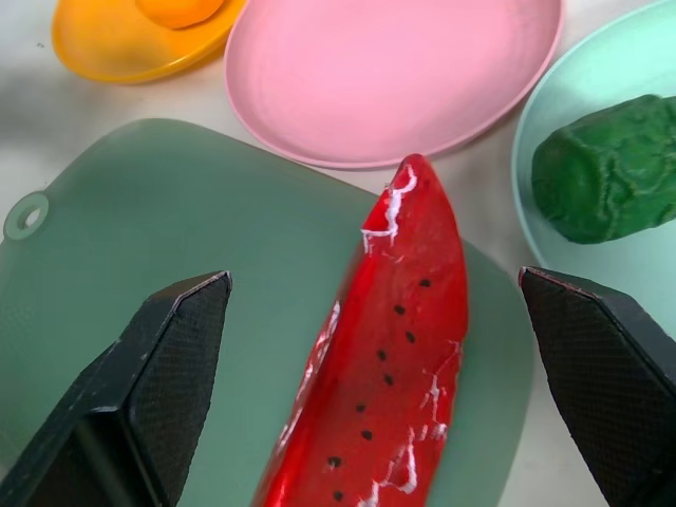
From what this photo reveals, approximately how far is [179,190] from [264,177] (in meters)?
0.059

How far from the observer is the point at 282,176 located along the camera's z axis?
251 millimetres

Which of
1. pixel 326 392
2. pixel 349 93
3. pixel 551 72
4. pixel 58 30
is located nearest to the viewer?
pixel 326 392

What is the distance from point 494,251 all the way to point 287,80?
0.175 m

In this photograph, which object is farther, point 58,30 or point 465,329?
point 58,30

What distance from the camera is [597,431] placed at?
0.237 feet

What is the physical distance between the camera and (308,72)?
27.5 cm

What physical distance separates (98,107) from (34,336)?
0.581 ft

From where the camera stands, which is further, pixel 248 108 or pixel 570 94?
pixel 248 108

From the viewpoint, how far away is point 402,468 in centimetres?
14.3

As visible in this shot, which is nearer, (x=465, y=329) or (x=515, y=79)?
(x=465, y=329)

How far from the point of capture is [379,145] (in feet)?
0.776

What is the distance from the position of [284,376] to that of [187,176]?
0.146 m

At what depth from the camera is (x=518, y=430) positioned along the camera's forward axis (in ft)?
0.556

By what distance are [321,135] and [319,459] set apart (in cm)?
18.2

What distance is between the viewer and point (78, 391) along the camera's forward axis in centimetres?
5.8

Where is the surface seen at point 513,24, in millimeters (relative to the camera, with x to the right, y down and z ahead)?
(104, -130, 236)

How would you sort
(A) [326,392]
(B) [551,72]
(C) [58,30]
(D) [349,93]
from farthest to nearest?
(C) [58,30], (D) [349,93], (B) [551,72], (A) [326,392]

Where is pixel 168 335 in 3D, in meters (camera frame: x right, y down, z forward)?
(-0.027, 0.013, 0.067)

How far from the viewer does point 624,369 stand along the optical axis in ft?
0.214

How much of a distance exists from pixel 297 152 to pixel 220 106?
0.264 feet

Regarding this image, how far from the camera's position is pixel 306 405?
0.426 feet

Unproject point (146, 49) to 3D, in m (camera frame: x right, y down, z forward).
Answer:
(-0.145, -0.159, 0.322)
